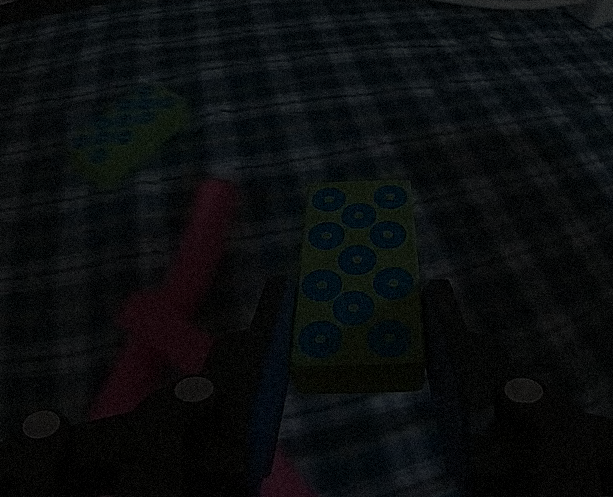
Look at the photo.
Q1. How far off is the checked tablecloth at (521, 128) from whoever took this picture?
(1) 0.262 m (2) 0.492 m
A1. 1

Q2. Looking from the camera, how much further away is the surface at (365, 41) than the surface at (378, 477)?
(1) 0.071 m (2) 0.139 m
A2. 2

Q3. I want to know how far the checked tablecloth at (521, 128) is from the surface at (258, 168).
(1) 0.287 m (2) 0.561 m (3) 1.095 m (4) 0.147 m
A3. 4

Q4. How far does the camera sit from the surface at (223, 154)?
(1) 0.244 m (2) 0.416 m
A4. 1

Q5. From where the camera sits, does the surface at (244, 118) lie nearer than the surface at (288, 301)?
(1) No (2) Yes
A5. 1

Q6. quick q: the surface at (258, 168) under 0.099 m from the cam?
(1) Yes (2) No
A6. 2

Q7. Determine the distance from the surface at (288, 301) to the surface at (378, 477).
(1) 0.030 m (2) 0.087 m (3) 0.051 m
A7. 2

